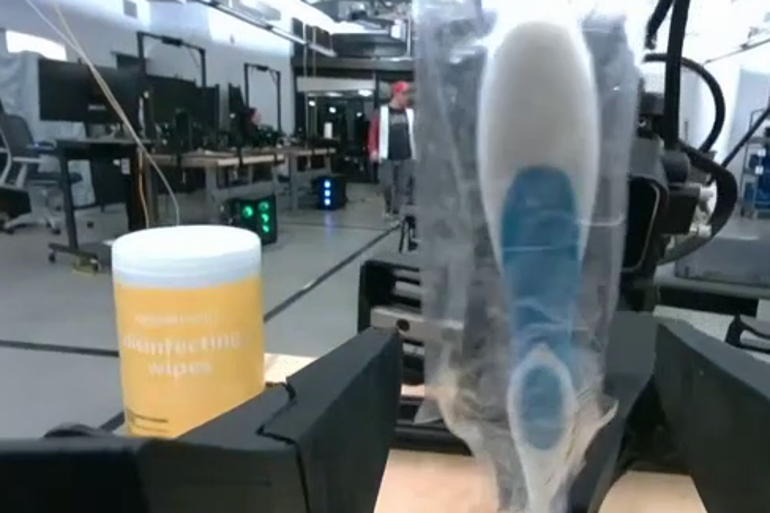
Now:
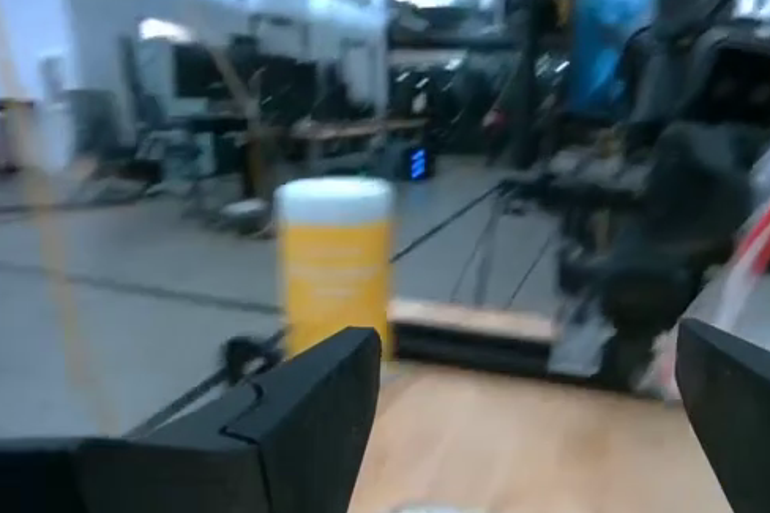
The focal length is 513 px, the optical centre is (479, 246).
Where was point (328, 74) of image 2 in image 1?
[231, 99]
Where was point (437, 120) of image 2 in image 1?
[349, 148]
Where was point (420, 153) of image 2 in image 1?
[330, 182]
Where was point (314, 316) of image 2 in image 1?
[153, 396]
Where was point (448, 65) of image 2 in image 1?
[359, 93]
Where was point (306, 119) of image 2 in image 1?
[202, 145]
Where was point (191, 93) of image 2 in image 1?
[65, 116]
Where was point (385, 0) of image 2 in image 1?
[292, 25]
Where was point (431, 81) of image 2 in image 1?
[341, 108]
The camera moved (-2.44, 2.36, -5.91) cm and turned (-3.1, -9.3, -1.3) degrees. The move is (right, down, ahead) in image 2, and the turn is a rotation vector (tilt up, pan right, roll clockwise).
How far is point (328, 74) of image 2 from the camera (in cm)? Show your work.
In image 1: (231, 99)
Lens distortion: small
With the camera's turn undone = (231, 99) rotated by (3.1, 9.3, 1.3) degrees = (327, 74)
Shift in x = 327 - 328 = -1 px, too small to triangulate
Depth by eye ≈ 540.7 cm
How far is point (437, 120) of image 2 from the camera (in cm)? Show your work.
In image 1: (349, 148)
Lens distortion: small
With the camera's turn undone = (349, 148) rotated by (3.1, 9.3, 1.3) degrees = (436, 120)
Shift in x = 436 - 437 = -1 px, too small to triangulate
Depth by eye ≈ 557.2 cm
